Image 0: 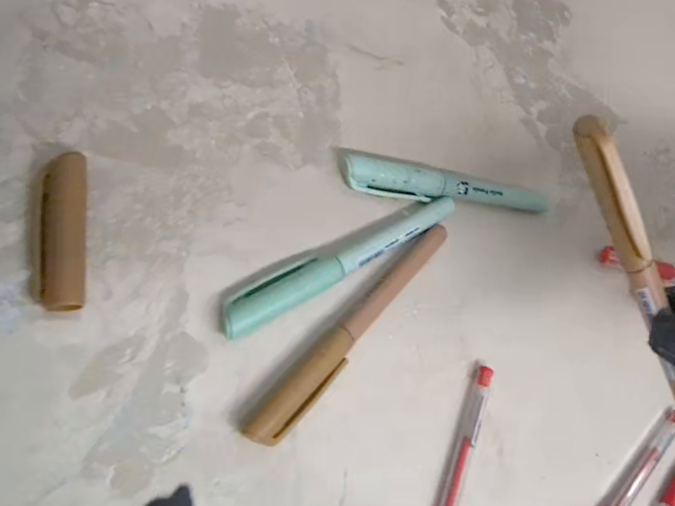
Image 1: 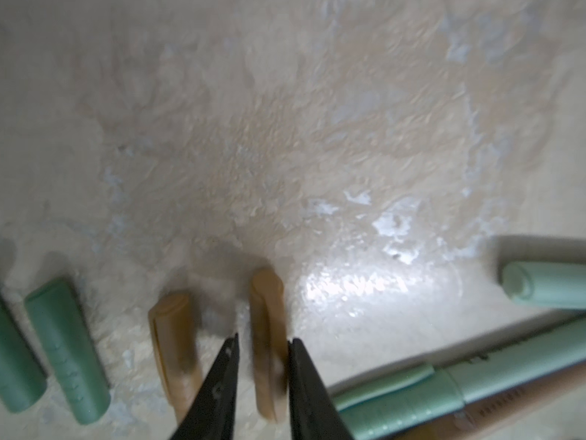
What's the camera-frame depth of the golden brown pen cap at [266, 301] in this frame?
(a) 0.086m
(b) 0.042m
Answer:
a
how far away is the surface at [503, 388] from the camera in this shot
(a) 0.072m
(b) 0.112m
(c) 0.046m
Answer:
b
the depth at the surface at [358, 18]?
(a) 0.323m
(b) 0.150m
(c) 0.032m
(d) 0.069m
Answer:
d
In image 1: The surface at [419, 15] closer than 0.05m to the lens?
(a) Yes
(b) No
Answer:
b
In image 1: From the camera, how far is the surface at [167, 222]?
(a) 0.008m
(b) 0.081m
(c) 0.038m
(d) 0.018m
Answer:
b
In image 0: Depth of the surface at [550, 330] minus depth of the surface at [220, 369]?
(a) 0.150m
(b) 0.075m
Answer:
b
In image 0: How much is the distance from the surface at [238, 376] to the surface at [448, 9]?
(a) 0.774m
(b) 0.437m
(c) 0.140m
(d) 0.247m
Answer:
d
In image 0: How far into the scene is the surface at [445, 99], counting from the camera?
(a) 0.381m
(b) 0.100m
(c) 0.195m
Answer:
a
